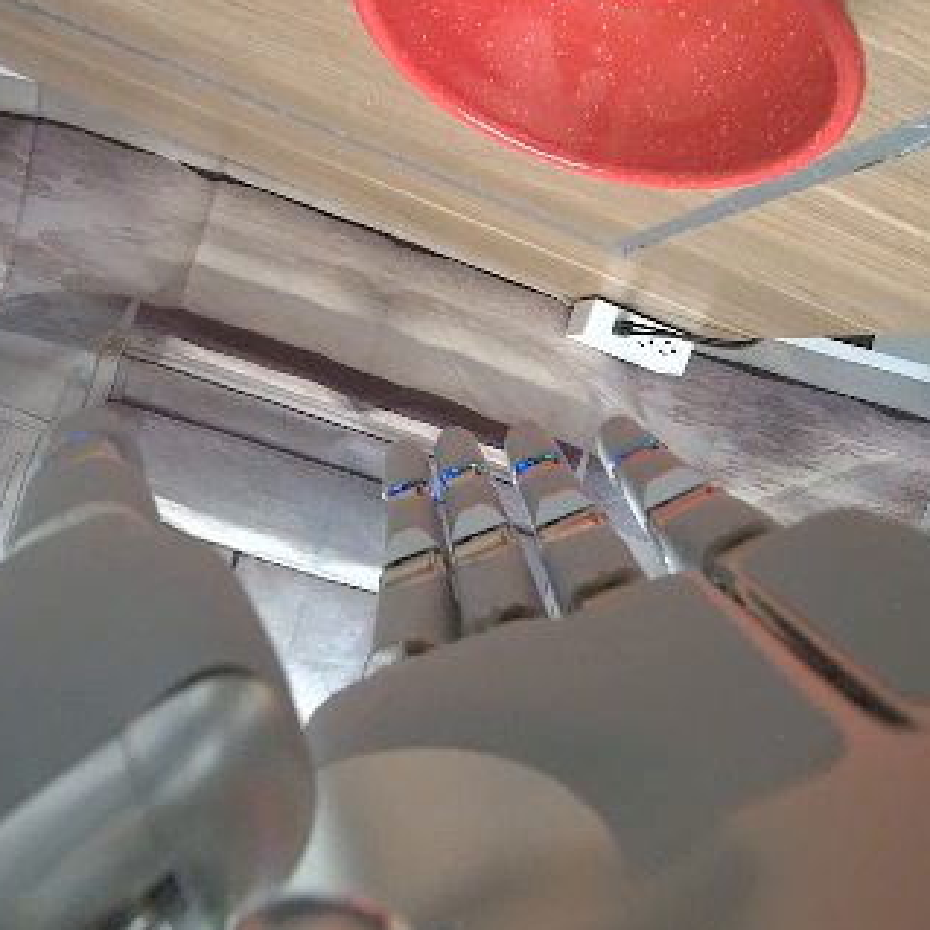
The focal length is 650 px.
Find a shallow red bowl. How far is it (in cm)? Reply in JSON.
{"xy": [637, 45], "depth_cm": 25.6}
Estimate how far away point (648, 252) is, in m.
0.56
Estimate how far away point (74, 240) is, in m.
0.80
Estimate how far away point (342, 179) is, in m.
0.68
